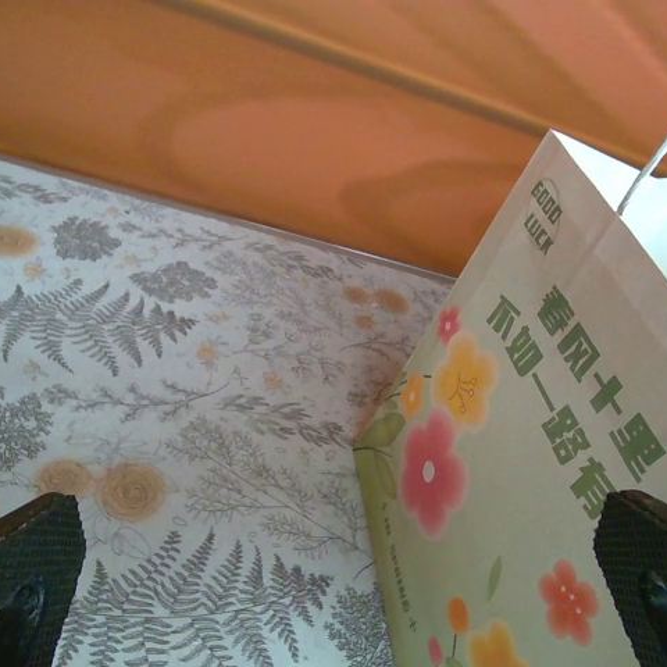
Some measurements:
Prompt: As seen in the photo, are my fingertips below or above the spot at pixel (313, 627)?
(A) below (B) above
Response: B

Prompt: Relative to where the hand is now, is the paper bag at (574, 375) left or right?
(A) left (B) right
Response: B

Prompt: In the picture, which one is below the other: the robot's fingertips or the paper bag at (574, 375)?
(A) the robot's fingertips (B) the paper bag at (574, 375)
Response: A

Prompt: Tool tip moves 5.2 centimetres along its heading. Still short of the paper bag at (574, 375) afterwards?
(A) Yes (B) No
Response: A

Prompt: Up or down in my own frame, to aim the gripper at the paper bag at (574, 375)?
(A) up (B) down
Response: B

